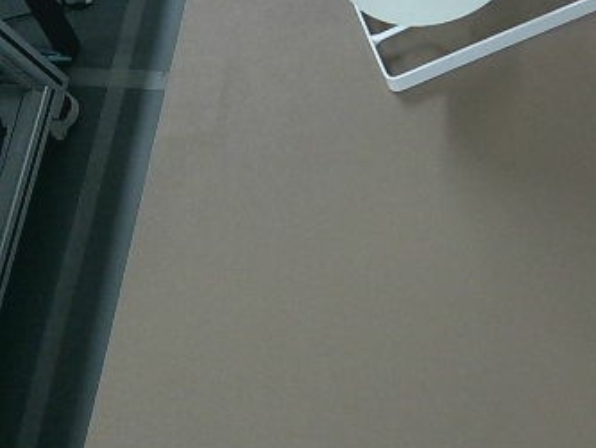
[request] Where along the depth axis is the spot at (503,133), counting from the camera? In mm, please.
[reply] About 387 millimeters
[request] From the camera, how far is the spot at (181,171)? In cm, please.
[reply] About 42.1 centimeters
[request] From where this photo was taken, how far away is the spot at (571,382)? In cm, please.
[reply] About 35.2 centimeters
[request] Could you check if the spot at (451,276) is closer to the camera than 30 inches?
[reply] Yes
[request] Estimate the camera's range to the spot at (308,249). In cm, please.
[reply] About 39.5 centimeters
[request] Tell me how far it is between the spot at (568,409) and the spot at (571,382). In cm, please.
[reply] About 1.1 centimeters
